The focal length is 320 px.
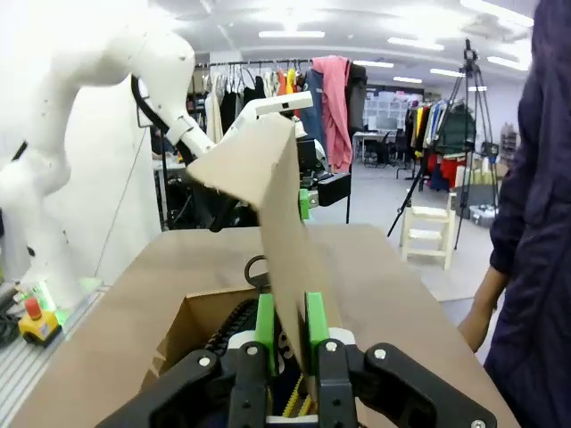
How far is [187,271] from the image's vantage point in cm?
62.9

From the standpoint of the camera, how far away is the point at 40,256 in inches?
23.79

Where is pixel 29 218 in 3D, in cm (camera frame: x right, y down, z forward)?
(-57.0, -0.7, 56.1)

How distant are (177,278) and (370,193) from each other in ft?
13.609

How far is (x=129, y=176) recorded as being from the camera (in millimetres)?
1671

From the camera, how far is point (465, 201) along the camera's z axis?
8.234 ft

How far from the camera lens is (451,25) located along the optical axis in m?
3.575

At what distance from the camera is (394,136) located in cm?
562.0

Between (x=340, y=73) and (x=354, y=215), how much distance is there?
2.057 m

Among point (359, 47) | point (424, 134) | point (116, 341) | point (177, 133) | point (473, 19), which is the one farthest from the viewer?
point (359, 47)

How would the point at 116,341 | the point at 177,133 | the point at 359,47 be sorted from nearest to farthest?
the point at 116,341, the point at 177,133, the point at 359,47

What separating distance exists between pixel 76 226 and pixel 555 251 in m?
1.785

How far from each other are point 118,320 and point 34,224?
347mm

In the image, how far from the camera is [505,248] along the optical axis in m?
0.445

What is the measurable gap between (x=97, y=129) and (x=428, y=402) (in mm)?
1789

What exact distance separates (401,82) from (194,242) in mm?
5841

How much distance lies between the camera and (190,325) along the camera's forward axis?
14.59 inches

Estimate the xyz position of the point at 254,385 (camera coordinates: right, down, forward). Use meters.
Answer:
(-0.009, 0.049, 0.089)

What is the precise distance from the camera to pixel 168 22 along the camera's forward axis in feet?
11.205

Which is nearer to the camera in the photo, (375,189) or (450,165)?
(450,165)

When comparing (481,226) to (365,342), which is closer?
(365,342)

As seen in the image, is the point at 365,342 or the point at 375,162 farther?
the point at 375,162

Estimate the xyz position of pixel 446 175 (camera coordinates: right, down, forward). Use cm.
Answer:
(216.7, -61.9, 399.8)
